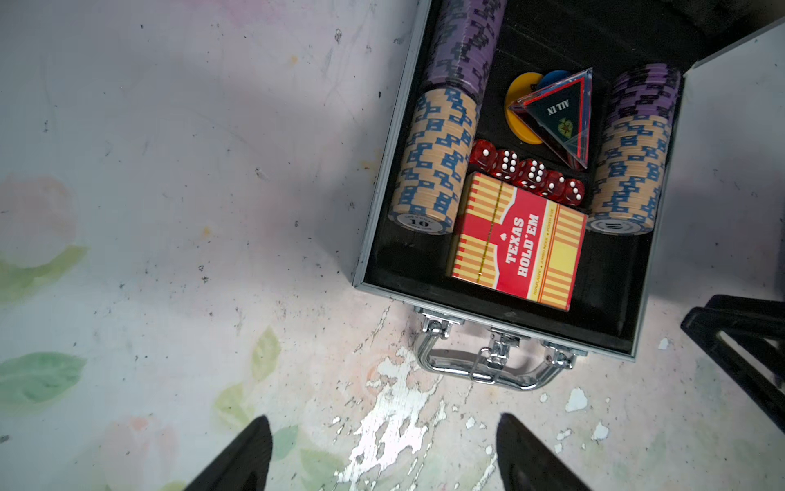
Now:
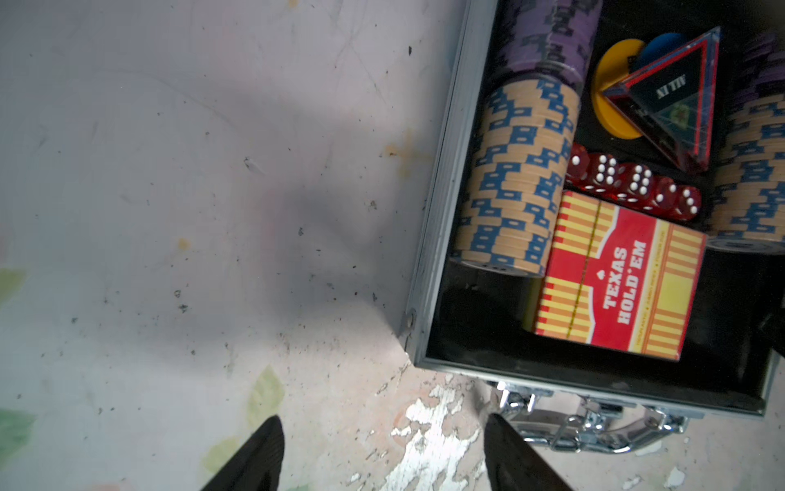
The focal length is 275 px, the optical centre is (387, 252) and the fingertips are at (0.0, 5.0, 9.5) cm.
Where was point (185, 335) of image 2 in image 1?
[205, 300]
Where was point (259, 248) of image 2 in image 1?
[264, 235]
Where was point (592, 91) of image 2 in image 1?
[505, 108]
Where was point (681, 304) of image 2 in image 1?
[568, 266]
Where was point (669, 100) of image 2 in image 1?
[557, 116]
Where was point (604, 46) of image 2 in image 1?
[513, 76]
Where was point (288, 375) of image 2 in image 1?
[284, 334]
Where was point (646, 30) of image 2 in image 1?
[543, 67]
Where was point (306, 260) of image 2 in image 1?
[299, 245]
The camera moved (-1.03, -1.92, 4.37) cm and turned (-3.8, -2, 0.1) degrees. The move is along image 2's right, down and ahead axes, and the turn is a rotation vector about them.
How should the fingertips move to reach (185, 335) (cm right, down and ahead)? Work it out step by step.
In image 1: (205, 300)
Lens distortion: small
With the camera's turn undone = (205, 300) rotated by (3.8, 2, -0.1) degrees = (220, 281)
Parallax in y = 281 − 335 = -54 px
Pixels from centre = 281 − 252 = 29 px
Depth = (focal length × move down − pixels from centre × move ahead) ÷ parallax = (275 × (-1.92) − 29 × 4.37) ÷ (-54) = (-528 − 126.73) ÷ (-54) = -654.73 ÷ (-54) = 12.1 cm
Right of the camera ≈ -8.9 cm
Down from the camera ≈ 3.4 cm
From the fingertips = (right, down, depth) − fingertips = (-8.9, 3.4, 12.1) − (0.0, 5.0, 9.5) = (-8.9, -1.6, 2.6) cm
Is that point where the fingertips would close? no
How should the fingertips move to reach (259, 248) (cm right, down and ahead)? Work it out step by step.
In image 1: (264, 235)
Lens distortion: small
With the camera's turn undone = (264, 235) rotated by (3.8, 2, -0.1) degrees = (275, 217)
Parallax in y = 217 − 248 = -31 px
Pixels from centre = 217 − 252 = -35 px
Depth = (focal length × move down − pixels from centre × move ahead) ÷ parallax = (275 × (-1.92) − (-35) × 4.37) ÷ (-31) = (-528 − (-152.95)) ÷ (-31) = -375.05 ÷ (-31) = 12.1 cm
Right of the camera = (x − centre x) × depth ÷ focal length = (259 − 387) × 12.1 ÷ 275 = -5.6 cm
Down from the camera = (y − centre y) × depth ÷ focal length = (248 − 252) × 12.1 ÷ 275 = -0.2 cm
From the fingertips = (right, down, depth) − fingertips = (-5.6, -0.2, 12.1) − (0.0, 5.0, 9.5) = (-5.6, -5.2, 2.6) cm
Is that point where the fingertips would close? no
